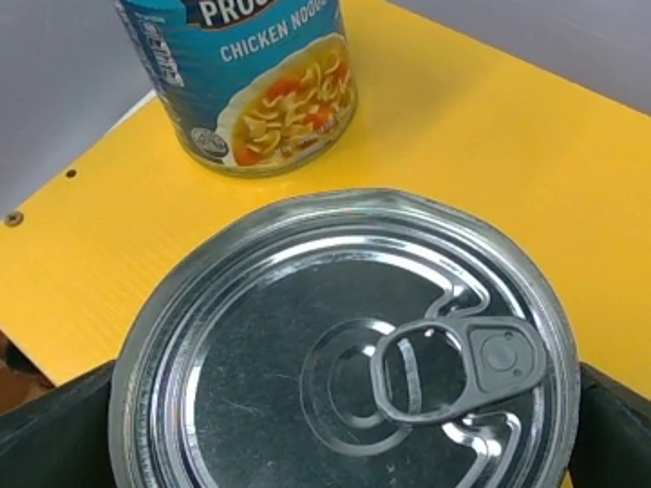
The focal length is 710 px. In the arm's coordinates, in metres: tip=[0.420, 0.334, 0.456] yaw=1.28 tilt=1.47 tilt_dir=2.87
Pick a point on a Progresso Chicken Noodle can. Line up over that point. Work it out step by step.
Progresso Chicken Noodle can: at (228, 13)
Where the gripper would land: (346, 380)
Offset right in the image ≈ -0.045 m
Offset up in the image ≈ 0.140 m
Image right, in the arm's axes = (cos(yaw), sin(yaw)) = (cos(1.28), sin(1.28)) = (0.287, 0.958)
Image up, in the arm's axes = (-sin(yaw), cos(yaw)) = (-0.958, 0.287)
Move = offset right × image right + offset up × image up = -0.045 × (0.287, 0.958) + 0.140 × (-0.958, 0.287) = (-0.147, -0.003) m
Target = tip + move = (0.420, 0.334) + (-0.147, -0.003) = (0.273, 0.331) m
Length of the move = √((-0.147)² + (-0.003)²) = 0.147 m
Lined up before the move (within 0.02 m)? 0.147 ≥ 0.02, so no
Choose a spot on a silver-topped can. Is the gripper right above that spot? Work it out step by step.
Silver-topped can: at (346, 429)
Where the gripper would land: (346, 380)
Offset right in the image ≈ 0.004 m
Offset up in the image ≈ -0.021 m
Image right, in the arm's axes = (cos(yaw), sin(yaw)) = (cos(1.28), sin(1.28)) = (0.287, 0.958)
Image up, in the arm's axes = (-sin(yaw), cos(yaw)) = (-0.958, 0.287)
Move = offset right × image right + offset up × image up = 0.004 × (0.287, 0.958) + (-0.021) × (-0.958, 0.287) = (0.021, -0.002) m
Target = tip + move = (0.420, 0.334) + (0.021, -0.002) = (0.441, 0.332) m
Length of the move = √(0.021² + (-0.002)²) = 0.021 m
Lined up (within 0.02 m)? 0.021 ≥ 0.02, so no
